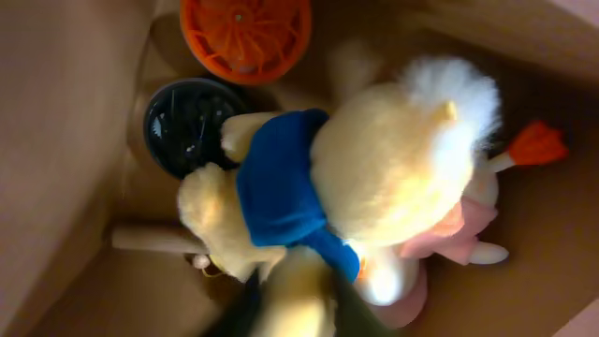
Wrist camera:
The orange disc at 246,34 is at a depth of 0.123 meters.
The toy at 375,186 is at a depth of 0.081 meters.
To aim the arm at the toy at 375,186, jog it 0.021 meters right and 0.032 meters up.
For a straight-on approach to the orange disc at 246,34, shift the end effector 0.021 meters left and 0.067 meters up.
